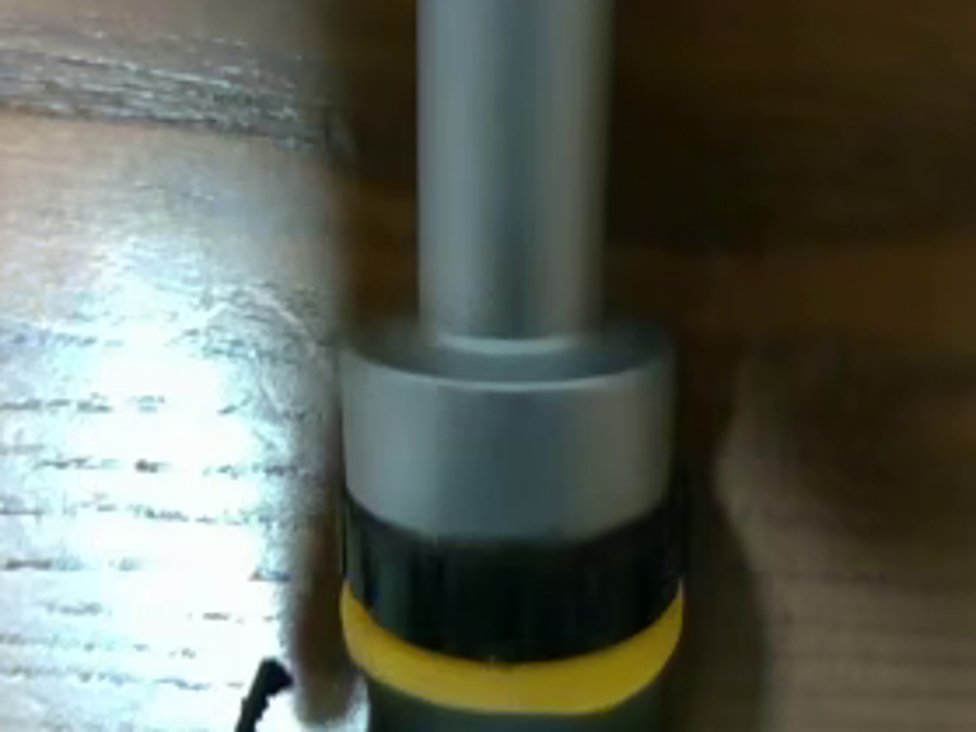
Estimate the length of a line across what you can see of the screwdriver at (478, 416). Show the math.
Real size ≈ 2.1 cm
Edge pixels: (344, 416), (669, 416)
Size in the image = 669 − 344 = 325 px
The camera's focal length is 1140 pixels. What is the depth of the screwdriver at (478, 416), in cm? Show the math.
Distance from the camera = focal length × real size ÷ size in the image = 1140 × 2.1 ÷ 325 = 7.4 cm
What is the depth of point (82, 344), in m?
0.09
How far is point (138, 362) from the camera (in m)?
0.09
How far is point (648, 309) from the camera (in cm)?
8.9
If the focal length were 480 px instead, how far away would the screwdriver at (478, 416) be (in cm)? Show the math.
Distance from the camera = focal length × real size ÷ size in the image = 480 × 2.1 ÷ 325 = 3.1 cm
